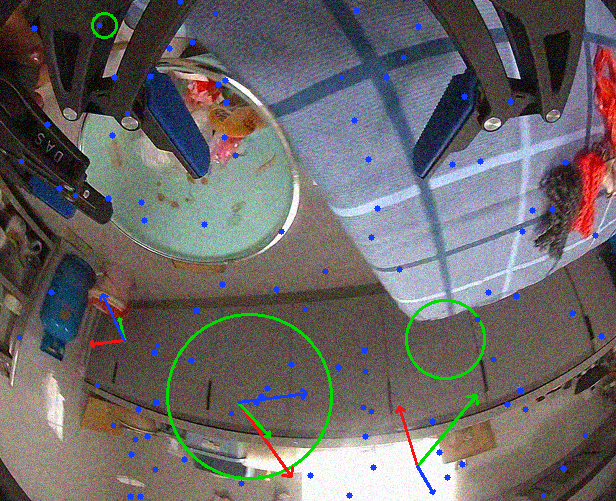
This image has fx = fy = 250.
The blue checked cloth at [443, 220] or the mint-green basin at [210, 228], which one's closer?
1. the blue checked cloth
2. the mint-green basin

1

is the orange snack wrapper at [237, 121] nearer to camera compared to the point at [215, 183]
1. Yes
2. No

1

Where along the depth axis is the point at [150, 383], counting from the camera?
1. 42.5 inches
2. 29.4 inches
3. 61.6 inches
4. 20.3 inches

1

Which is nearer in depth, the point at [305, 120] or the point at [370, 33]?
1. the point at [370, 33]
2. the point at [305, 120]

1

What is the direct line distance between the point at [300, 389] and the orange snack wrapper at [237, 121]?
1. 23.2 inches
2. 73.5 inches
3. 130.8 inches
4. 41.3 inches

4

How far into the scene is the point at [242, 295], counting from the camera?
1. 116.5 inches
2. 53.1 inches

2

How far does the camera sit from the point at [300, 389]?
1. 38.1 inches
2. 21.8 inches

1

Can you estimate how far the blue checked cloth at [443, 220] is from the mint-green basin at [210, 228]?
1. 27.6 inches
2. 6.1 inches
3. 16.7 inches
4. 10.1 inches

4

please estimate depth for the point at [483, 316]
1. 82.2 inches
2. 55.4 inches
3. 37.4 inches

3

